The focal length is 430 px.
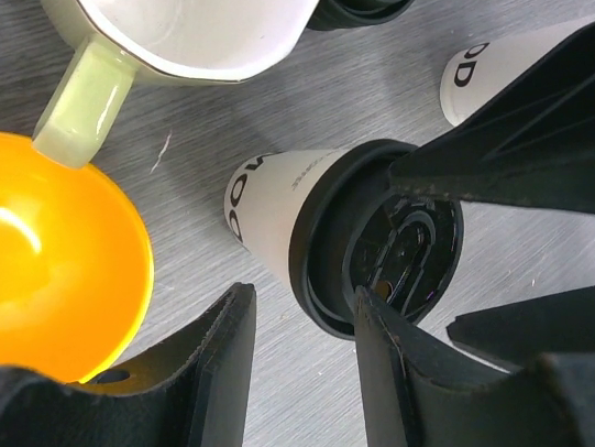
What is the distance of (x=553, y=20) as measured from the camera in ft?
1.272

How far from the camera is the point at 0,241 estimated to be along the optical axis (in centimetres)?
19.0

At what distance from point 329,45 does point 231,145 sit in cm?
9.1

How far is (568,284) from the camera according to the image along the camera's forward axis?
514 mm

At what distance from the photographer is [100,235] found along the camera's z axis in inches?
7.67

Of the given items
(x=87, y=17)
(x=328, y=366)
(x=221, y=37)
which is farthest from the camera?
(x=328, y=366)

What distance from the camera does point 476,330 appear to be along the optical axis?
0.188 meters

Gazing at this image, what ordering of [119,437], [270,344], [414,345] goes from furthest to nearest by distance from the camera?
1. [270,344]
2. [414,345]
3. [119,437]

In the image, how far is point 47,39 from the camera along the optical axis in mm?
203

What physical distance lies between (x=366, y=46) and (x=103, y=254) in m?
0.211

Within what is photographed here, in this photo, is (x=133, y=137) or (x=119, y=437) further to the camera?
(x=133, y=137)

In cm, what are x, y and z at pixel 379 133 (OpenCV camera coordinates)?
(6.0, -6.5, 31.3)

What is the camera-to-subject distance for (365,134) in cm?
30.7

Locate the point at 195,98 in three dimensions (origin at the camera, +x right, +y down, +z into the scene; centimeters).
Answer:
(-5.6, -6.8, 24.2)

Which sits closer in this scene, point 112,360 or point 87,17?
point 87,17

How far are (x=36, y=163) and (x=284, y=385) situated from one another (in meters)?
0.225

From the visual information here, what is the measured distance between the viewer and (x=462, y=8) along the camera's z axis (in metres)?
0.328

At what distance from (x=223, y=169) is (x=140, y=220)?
0.084 meters

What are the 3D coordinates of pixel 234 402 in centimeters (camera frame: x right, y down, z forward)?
(-1.6, 4.4, 10.6)

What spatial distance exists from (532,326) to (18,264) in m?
0.227

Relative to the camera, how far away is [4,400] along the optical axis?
0.107 ft

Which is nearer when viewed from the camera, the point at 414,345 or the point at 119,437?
the point at 119,437
